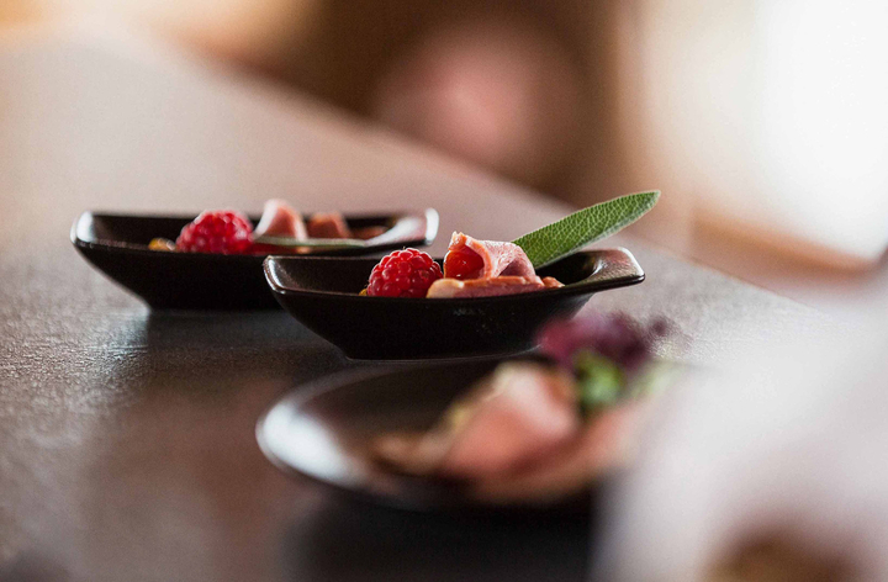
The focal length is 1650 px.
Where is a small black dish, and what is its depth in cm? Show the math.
Pixel: (435, 319)
Edges: (287, 308), (643, 279)
Size in the image = √((643 − 287)² + (308 − 279)²) = 357 px
Real size ≈ 11.3 cm
Distance = focal length × real size / size in the image = 1650 × 11.3 / 357 = 52.2 cm
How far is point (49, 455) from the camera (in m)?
0.45
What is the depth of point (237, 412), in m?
0.49
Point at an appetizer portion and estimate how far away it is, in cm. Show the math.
Pixel: (502, 255)
Edges: (361, 292), (657, 199)
Size in the image = √((657 − 361)² + (292 − 199)²) = 310 px
Real size ≈ 10.1 cm
Distance = focal length × real size / size in the image = 1650 × 10.1 / 310 = 53.8 cm
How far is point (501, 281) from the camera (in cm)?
51.5
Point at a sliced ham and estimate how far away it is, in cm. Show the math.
Pixel: (495, 427)
Edges: (386, 461), (574, 397)
Size in the image = √((574 − 386)² + (461 − 397)²) = 199 px
Real size ≈ 4.7 cm
Distance = focal length × real size / size in the image = 1650 × 4.7 / 199 = 39.0 cm
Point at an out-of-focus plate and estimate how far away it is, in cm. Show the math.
Pixel: (211, 270)
Edges: (88, 260), (433, 238)
Size in the image = √((433 − 88)² + (260 − 238)²) = 346 px
Real size ≈ 12.9 cm
Distance = focal length × real size / size in the image = 1650 × 12.9 / 346 = 61.5 cm
